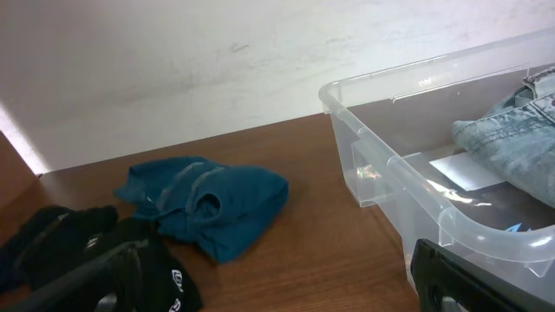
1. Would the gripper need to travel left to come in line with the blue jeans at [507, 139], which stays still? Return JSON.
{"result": false}
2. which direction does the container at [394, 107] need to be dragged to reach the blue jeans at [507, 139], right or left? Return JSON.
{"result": "right"}
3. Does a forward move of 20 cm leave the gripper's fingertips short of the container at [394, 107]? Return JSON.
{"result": true}
